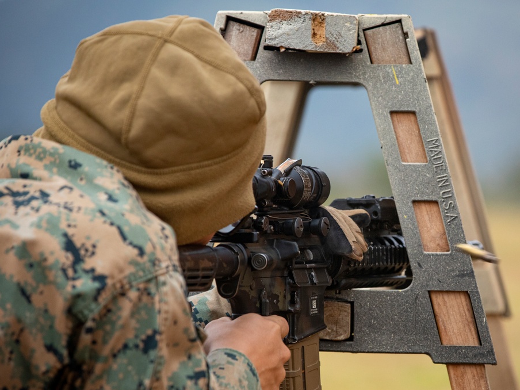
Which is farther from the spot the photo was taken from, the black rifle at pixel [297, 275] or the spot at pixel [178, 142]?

black rifle at pixel [297, 275]

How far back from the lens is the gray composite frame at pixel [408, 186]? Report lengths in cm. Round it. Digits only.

103

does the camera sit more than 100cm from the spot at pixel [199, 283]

no

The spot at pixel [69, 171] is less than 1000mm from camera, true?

yes

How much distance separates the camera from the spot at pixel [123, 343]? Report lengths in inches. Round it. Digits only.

25

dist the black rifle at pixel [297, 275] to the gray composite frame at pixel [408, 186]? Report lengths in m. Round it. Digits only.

0.16

